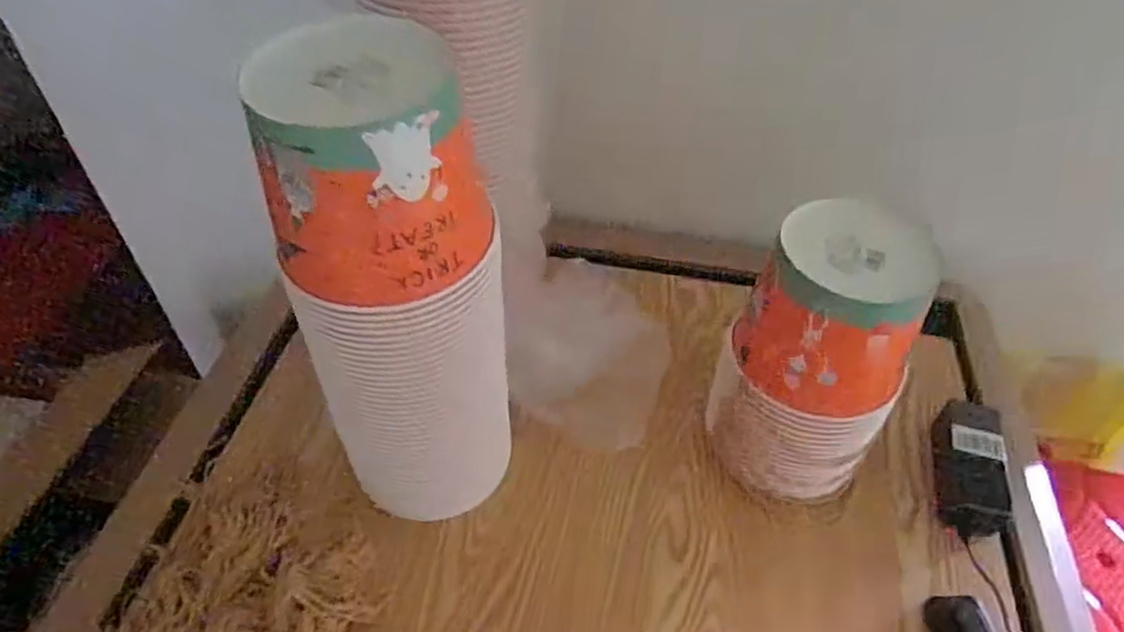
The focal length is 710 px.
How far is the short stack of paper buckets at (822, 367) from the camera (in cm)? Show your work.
Endpoints: (889, 208), (749, 487)
Physical span ≈ 29.0 cm
Span in the image = √((889 − 749)² + (487 − 208)²) = 312 px
Distance = focal length × physical span ÷ span in the image = 710 × 29.0 ÷ 312 = 66.0 cm
